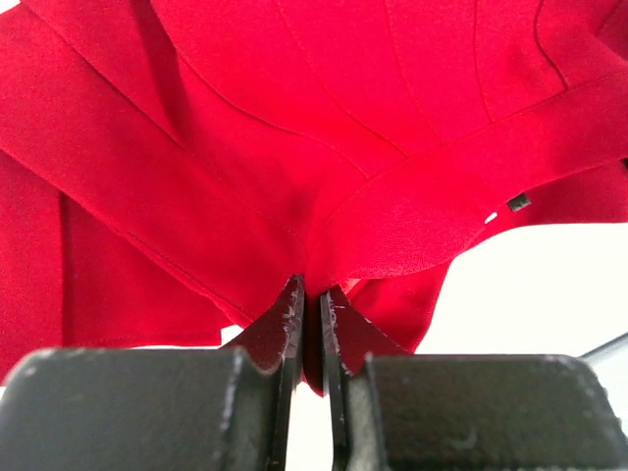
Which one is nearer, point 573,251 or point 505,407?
point 505,407

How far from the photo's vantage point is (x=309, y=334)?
4.69 inches

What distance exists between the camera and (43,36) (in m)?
0.144

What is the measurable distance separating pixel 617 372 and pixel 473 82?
27.5 cm

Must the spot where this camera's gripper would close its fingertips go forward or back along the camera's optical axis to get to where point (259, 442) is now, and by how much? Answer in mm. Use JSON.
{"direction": "back", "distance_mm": 97}

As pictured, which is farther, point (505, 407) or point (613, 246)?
point (613, 246)

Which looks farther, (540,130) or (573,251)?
(573,251)

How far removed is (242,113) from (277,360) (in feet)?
0.383

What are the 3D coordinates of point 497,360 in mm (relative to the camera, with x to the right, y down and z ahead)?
(16, 11, 33)

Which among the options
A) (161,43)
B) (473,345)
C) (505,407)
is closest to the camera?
(505,407)

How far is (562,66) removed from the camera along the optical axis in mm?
157

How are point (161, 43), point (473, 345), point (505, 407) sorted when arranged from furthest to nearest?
1. point (473, 345)
2. point (161, 43)
3. point (505, 407)

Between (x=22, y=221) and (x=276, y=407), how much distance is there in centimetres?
16.1

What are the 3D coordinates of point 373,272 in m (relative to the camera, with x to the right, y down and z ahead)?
(0.024, 0.015, 0.152)

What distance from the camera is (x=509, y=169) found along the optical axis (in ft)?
0.554

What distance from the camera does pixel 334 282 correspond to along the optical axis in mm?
134

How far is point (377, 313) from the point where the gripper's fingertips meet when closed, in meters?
0.045

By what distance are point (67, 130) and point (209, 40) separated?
0.215ft

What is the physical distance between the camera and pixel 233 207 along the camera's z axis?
16.8cm

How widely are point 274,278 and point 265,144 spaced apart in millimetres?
57

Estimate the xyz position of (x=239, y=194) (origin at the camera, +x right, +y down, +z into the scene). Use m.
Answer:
(-0.032, -0.017, 0.168)

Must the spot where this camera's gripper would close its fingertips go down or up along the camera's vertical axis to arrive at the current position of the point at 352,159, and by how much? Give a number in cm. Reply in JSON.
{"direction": "up", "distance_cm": 5.0}

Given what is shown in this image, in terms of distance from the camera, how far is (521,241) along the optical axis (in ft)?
0.831

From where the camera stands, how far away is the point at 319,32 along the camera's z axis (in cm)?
14.7

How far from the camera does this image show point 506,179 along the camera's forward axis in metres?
0.169

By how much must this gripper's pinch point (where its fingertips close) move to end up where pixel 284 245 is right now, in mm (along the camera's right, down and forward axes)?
(-11, -12, 20)

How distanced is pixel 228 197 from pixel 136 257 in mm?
50
